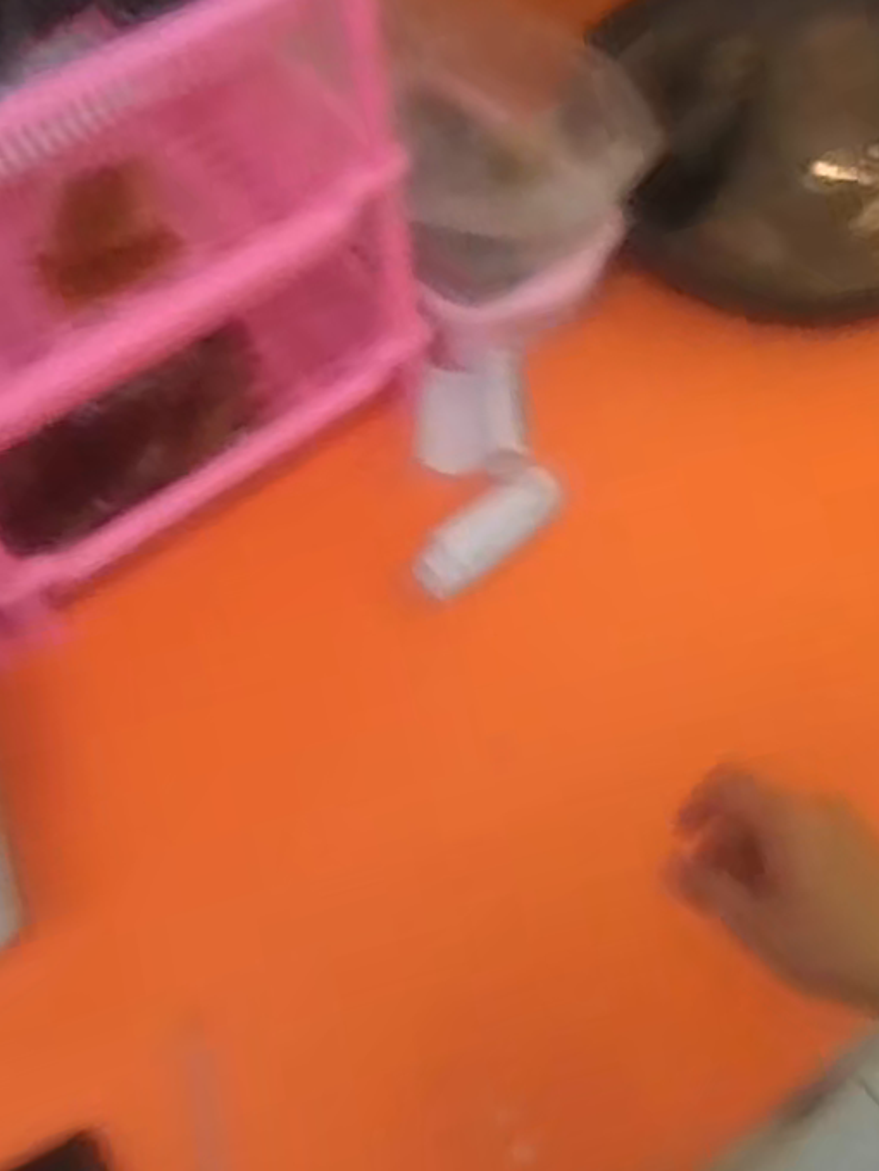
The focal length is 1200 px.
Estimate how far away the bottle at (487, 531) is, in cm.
72.0
